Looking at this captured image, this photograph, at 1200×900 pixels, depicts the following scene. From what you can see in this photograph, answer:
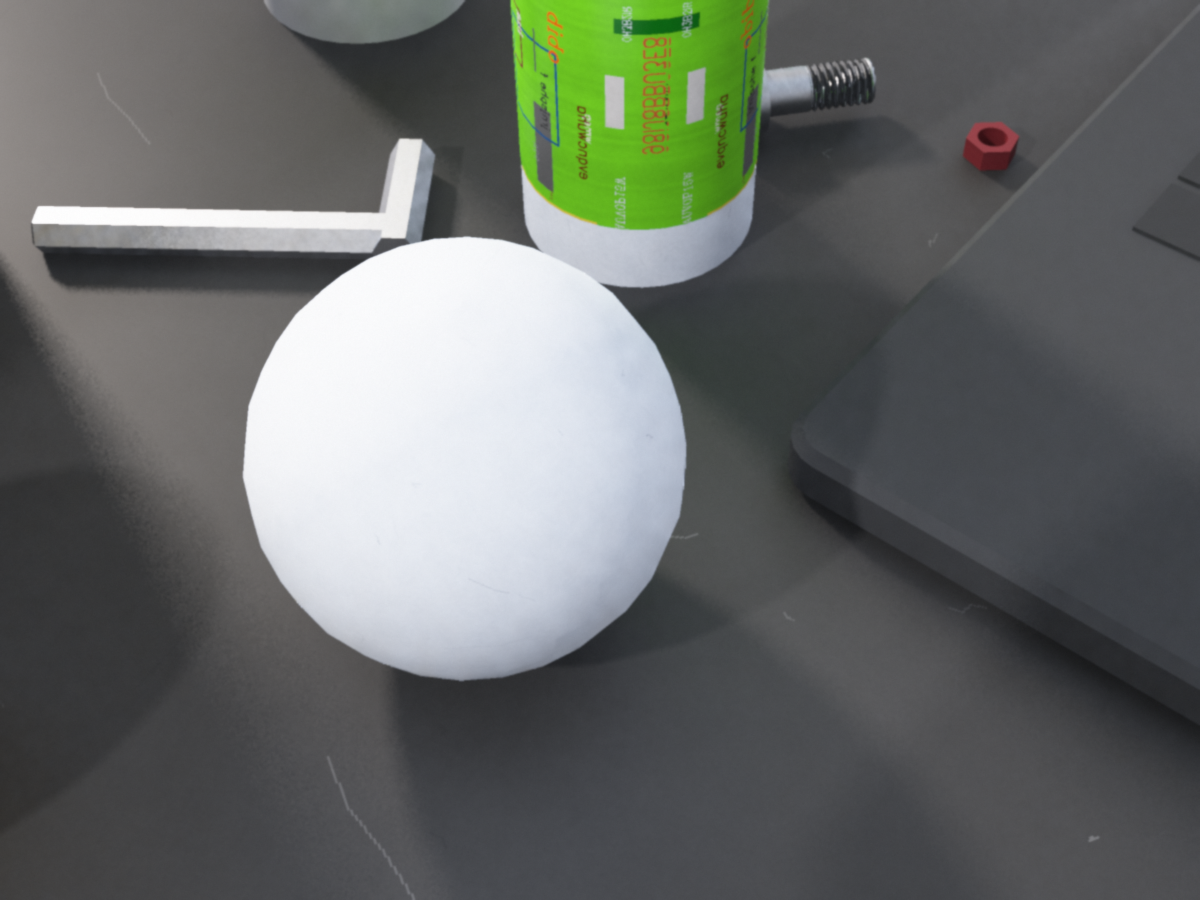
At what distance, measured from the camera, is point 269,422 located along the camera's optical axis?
0.23 metres

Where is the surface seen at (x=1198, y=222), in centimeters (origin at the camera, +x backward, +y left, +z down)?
(-31.6, -11.4, -4.3)

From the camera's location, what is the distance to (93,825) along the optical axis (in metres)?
0.25

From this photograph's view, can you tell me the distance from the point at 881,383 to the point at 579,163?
68 mm

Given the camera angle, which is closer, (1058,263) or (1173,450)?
(1173,450)

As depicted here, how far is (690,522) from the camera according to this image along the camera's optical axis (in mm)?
287

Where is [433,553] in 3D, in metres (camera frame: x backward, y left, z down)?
(-0.223, 0.022, 0.014)

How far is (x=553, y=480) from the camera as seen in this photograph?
0.22 metres

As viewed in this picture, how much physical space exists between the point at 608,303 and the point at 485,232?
10.0 cm

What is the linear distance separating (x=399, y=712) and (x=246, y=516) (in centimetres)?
5.0

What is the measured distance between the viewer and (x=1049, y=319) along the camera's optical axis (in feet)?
0.99

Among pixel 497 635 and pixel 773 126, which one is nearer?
pixel 497 635

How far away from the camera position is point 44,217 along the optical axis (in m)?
0.33

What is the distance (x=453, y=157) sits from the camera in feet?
1.15

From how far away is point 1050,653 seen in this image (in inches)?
10.59

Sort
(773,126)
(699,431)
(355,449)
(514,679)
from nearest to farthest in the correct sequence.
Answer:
(355,449)
(514,679)
(699,431)
(773,126)

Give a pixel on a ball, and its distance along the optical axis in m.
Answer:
(464, 458), 0.220 m

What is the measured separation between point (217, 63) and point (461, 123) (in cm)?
6.0
